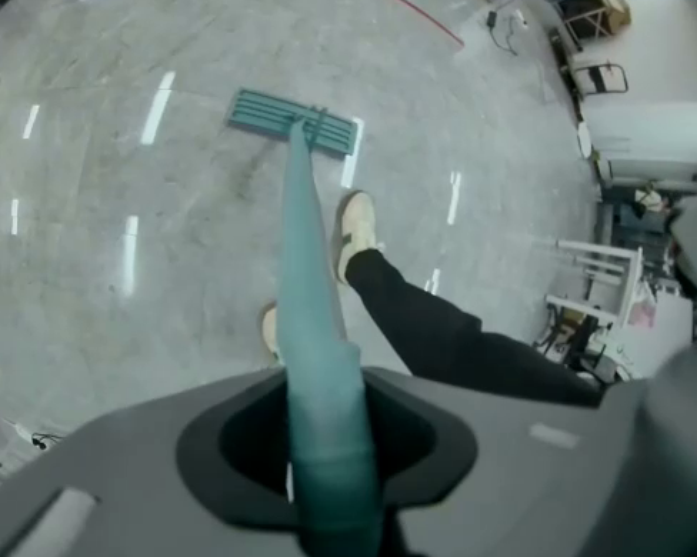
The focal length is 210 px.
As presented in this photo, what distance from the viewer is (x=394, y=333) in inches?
15.29

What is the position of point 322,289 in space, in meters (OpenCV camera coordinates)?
(-0.013, 0.006, 0.110)

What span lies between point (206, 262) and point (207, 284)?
0.196ft

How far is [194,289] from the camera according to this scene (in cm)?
45.8

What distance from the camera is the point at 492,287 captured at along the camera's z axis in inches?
41.29

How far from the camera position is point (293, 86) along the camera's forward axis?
0.435 m

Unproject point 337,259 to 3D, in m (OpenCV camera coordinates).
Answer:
(-0.030, -0.056, 0.614)

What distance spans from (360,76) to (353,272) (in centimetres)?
59.5

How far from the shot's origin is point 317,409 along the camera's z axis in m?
0.091

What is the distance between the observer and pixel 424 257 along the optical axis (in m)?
0.770

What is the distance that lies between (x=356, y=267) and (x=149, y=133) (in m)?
0.608

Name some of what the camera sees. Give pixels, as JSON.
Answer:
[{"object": "mop handle", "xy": [312, 307]}]

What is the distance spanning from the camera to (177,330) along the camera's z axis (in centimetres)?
45.7

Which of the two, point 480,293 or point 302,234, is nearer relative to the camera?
point 302,234

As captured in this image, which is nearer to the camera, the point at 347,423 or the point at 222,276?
the point at 347,423

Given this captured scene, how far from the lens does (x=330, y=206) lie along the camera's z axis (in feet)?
1.867

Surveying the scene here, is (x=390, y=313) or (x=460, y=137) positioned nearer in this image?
(x=390, y=313)

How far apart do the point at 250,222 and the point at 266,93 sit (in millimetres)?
341
